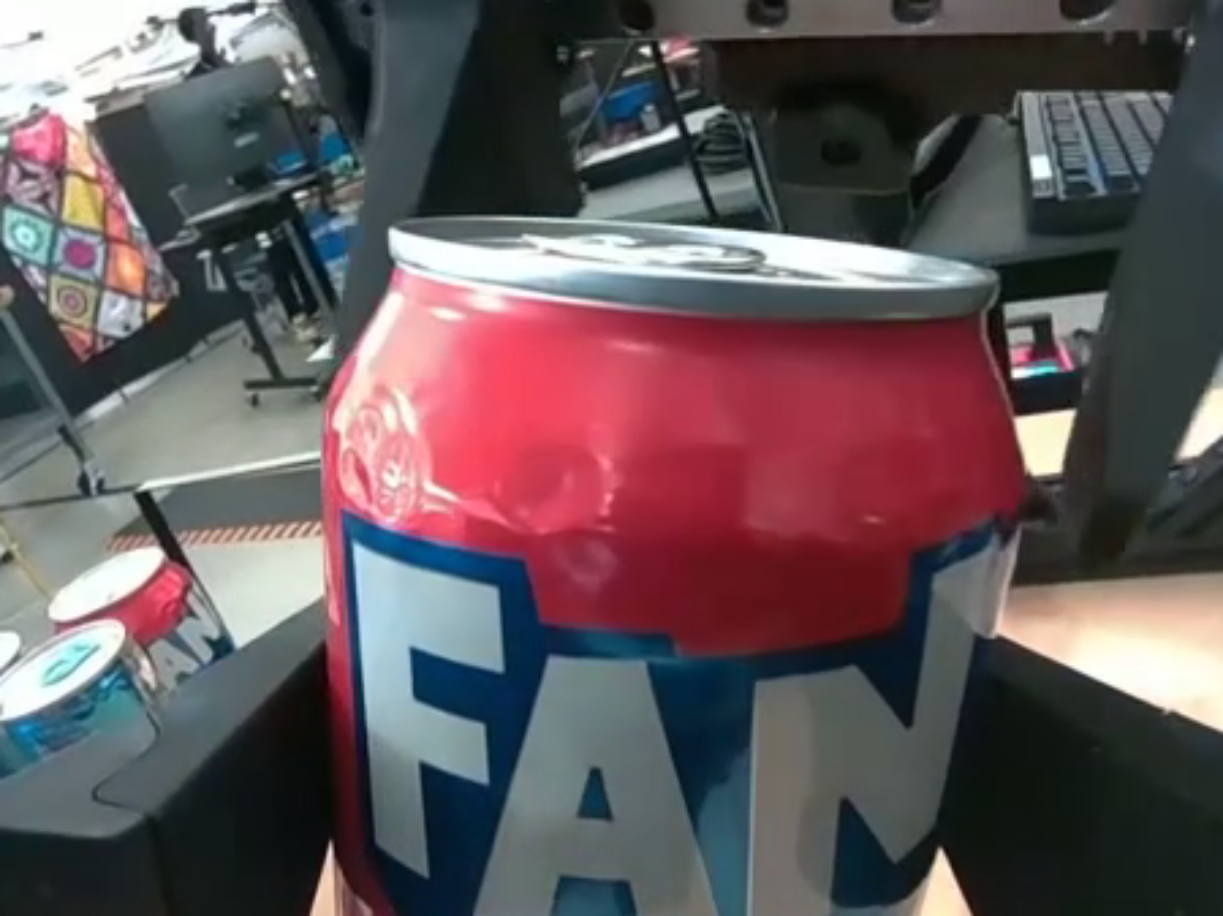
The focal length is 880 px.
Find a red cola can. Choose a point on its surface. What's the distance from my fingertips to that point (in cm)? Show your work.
Where the fingertips would meet: at (627, 637), depth ≈ 11.0 cm
Red cola can: at (680, 485), depth ≈ 6.0 cm
Forward = object depth - fingertip depth = 6.0 - 11.0 = -5.0 cm
Right of the fingertips ≈ -0.1 cm
Down from the fingertips ≈ -1.9 cm
Total distance = sqrt(forward^2 + right^2 + down^2) = sqrt((-5.0)^2 + (-0.1)^2 + (-1.9)^2) = 5.3 cm
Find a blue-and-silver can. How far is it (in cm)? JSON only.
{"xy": [69, 694], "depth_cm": 29.8}
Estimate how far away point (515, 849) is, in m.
0.071
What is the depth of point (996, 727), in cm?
8.2
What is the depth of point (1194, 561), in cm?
41.5
